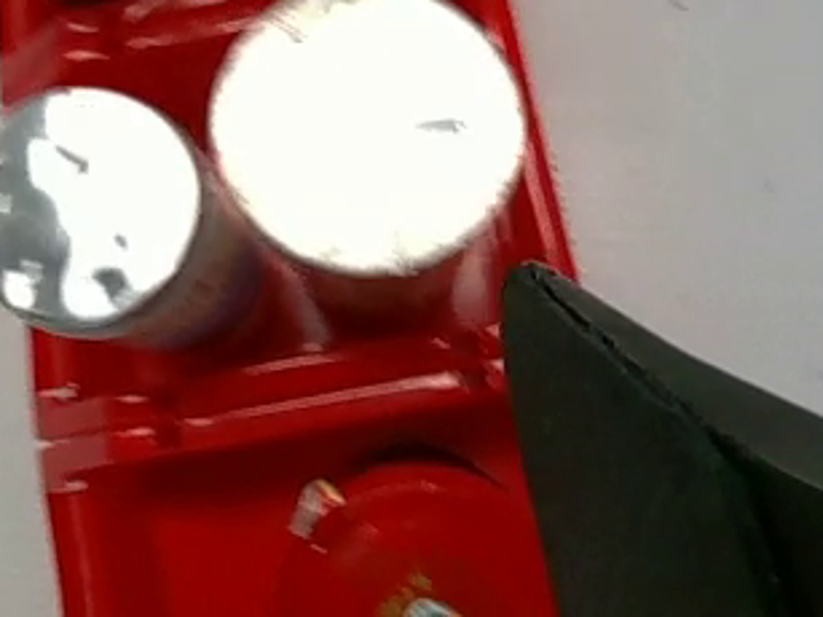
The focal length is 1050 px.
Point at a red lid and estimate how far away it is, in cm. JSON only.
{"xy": [416, 599], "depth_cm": 22.4}
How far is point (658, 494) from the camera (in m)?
0.092
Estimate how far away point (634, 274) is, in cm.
36.9
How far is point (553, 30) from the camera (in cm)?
39.3
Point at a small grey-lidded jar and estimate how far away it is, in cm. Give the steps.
Position in the image: (103, 232)
Opposite edges: (43, 329), (186, 138)
Apparent span = √((186 − 43)² + (329 − 138)²) = 239 px
Actual span ≈ 5.4 cm
Depth = focal length × actual span ÷ apparent span = 1050 × 5.4 ÷ 239 = 23.7 cm
